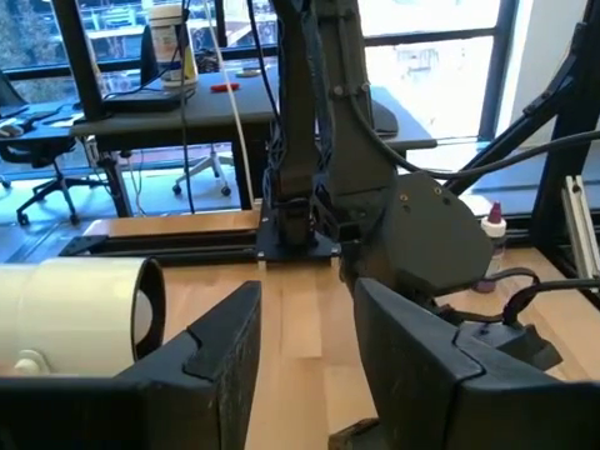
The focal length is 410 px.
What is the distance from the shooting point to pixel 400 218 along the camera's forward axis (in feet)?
0.885

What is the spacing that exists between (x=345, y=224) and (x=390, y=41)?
324.4cm

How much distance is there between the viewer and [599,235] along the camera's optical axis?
608mm

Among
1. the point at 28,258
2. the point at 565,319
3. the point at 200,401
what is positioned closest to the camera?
the point at 200,401

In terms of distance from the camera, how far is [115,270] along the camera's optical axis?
0.340m

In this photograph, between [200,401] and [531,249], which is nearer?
[200,401]

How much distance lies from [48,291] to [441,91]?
351.3cm

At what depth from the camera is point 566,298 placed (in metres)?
0.518

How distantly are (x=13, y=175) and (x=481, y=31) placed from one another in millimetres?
3776

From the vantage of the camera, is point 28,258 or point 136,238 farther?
point 28,258

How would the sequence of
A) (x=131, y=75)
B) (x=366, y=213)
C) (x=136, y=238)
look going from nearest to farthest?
1. (x=366, y=213)
2. (x=136, y=238)
3. (x=131, y=75)

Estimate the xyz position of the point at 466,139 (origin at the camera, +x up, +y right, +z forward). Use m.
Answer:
(0.715, 1.386, 3.471)

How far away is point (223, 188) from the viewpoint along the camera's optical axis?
2833 mm

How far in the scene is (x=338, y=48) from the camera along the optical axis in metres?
0.318

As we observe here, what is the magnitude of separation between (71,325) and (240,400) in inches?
11.84

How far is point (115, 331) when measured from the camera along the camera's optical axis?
317mm

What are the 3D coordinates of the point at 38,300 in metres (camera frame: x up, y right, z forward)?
(-0.062, -0.216, 0.318)

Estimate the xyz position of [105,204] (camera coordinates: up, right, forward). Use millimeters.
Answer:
(146, -1377, 2778)

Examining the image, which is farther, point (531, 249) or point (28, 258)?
point (28, 258)

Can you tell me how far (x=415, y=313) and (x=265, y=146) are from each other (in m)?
0.808

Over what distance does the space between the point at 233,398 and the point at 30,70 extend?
3710mm

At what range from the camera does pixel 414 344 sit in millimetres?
78

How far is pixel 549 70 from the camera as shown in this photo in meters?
2.903
